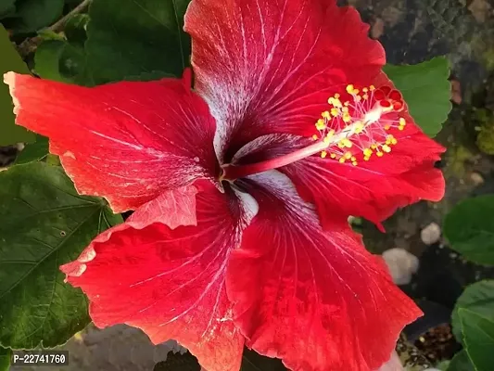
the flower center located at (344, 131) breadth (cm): 2.3
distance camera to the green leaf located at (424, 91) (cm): 37.7
